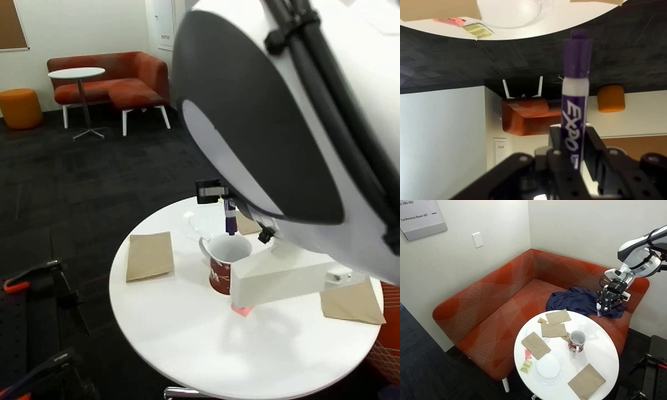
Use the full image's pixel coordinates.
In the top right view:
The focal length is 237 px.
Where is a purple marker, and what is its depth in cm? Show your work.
Position in the image: (576, 87)
Edges: (561, 100), (586, 101)
Apparent span = √((586 − 561)² + (101 − 100)²) = 25 px
True span ≈ 1.6 cm
Depth = focal length × true span ÷ apparent span = 237 × 1.6 ÷ 25 = 15.2 cm
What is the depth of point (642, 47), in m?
2.586
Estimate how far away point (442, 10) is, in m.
0.465
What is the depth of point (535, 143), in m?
4.700
